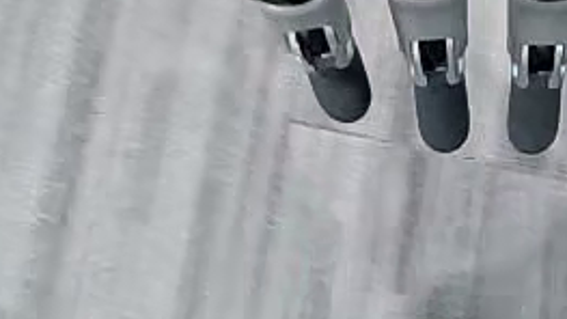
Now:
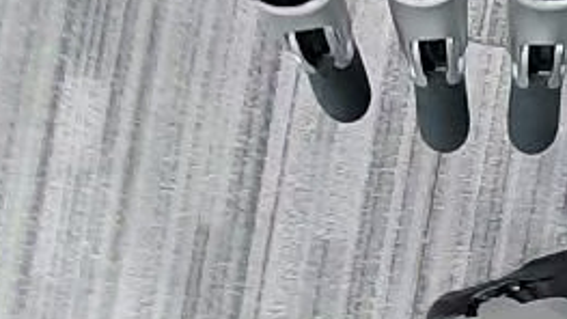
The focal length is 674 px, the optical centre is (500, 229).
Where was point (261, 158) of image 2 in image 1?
[66, 237]
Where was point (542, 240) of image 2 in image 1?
out of view
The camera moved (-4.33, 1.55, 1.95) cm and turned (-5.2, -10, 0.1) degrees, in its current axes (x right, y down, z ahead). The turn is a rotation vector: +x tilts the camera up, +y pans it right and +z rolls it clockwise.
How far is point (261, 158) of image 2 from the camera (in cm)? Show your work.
Same point in image 1: (66, 237)
Lens distortion: small
With the camera's turn undone = (66, 237) rotated by (5.2, 10, -0.1) degrees = (216, 178)
Shift in x = 216 - 261 = -45 px
Pixels from centre = 216 - 500 = -284 px
Depth = (focal length · move right - pixels from centre · move ahead) / shift = (674 · (-4.33) - (-284) · 1.95) / (-45) = (-2918.42 - (-553.8)) / (-45) = -2364.62 / (-45) = 52.5 cm
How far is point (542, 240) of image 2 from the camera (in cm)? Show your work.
Same point in image 1: out of view, so can't triangulate
Estimated depth ≈ 54.9 cm
